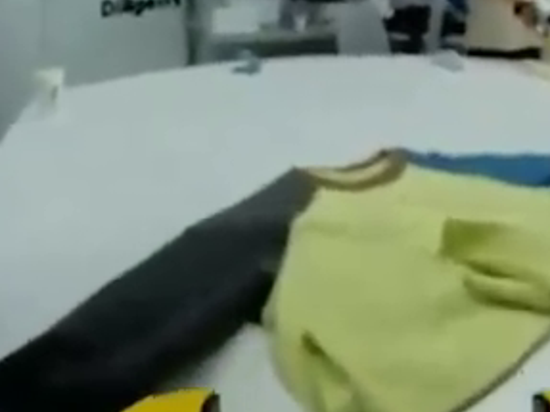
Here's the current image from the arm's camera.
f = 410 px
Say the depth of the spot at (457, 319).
24.1 cm
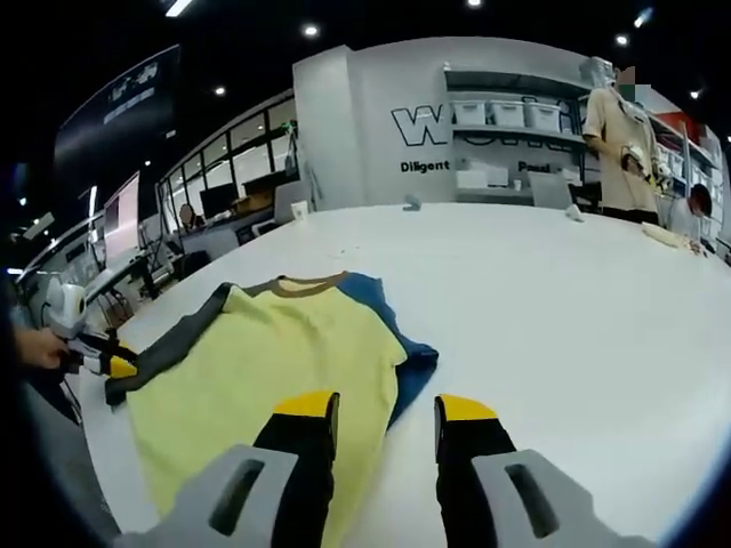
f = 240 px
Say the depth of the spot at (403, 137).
227.2 cm
